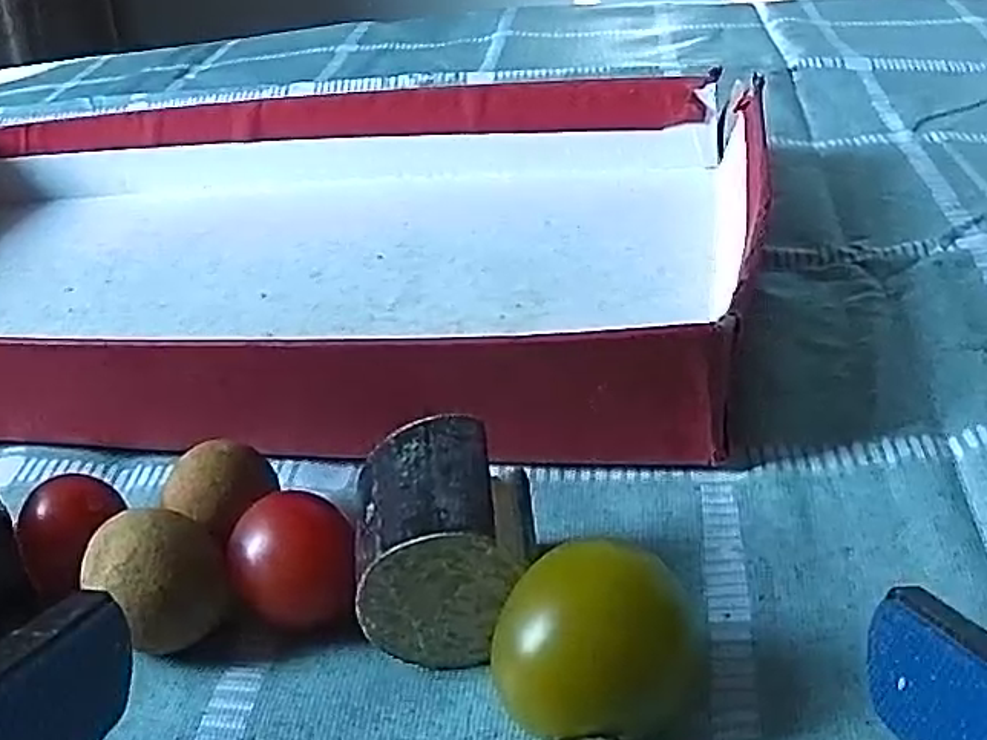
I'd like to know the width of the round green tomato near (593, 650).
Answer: 3.3 centimeters
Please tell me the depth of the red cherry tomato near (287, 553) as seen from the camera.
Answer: 21.1 centimeters
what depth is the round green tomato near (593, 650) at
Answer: 17.2 centimeters
